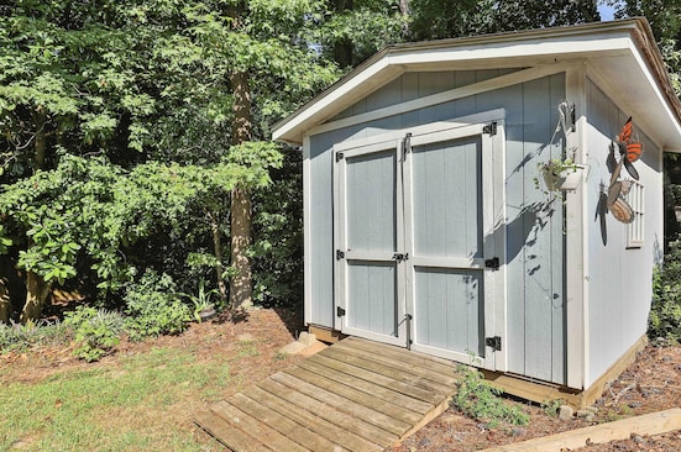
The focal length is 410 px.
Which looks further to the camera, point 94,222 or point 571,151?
point 94,222

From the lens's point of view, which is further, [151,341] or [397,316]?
[151,341]

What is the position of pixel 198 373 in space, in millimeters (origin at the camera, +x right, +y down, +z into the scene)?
(-1501, 1564, 4301)

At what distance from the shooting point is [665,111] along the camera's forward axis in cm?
400

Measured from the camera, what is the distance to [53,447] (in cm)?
292

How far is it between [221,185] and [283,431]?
3.39m

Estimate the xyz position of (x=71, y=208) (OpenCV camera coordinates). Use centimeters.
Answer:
(-357, -23, 549)

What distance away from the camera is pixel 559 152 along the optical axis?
2921 millimetres

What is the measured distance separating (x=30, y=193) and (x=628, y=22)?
6.39m

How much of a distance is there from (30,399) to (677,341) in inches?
261

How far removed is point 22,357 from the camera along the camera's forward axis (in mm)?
4856

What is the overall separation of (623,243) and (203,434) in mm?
3969

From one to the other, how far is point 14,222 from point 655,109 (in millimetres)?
7764

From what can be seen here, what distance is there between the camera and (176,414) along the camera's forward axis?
11.2ft

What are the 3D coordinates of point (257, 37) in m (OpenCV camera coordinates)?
(-1.19, -2.71, 6.02)

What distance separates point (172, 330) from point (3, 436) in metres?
2.60

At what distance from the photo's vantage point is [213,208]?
6.16 m

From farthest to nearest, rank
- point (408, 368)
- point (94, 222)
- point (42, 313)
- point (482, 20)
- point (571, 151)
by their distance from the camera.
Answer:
point (482, 20) → point (42, 313) → point (94, 222) → point (408, 368) → point (571, 151)

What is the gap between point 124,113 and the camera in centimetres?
616

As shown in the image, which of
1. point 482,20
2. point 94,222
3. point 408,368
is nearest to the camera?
point 408,368

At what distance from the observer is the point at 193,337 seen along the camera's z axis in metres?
5.57

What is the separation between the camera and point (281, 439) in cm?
282

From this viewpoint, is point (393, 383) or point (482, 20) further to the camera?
point (482, 20)
